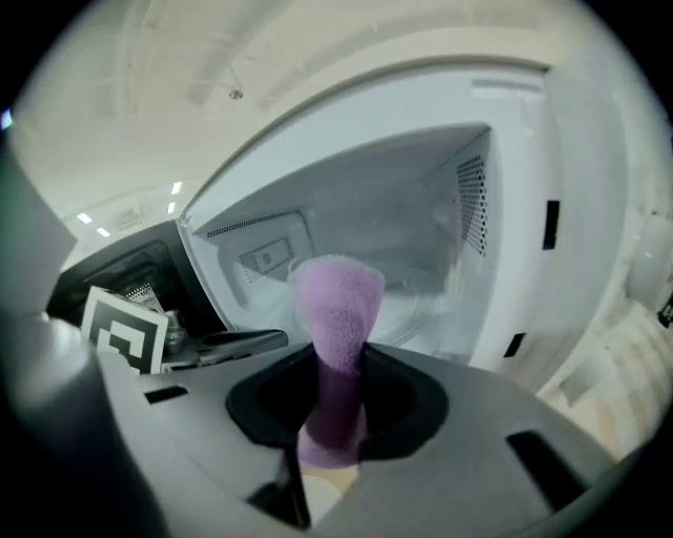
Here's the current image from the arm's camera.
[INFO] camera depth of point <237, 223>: 21.6cm.
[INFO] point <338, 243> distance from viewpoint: 38.8cm.
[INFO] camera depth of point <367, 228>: 34.6cm.
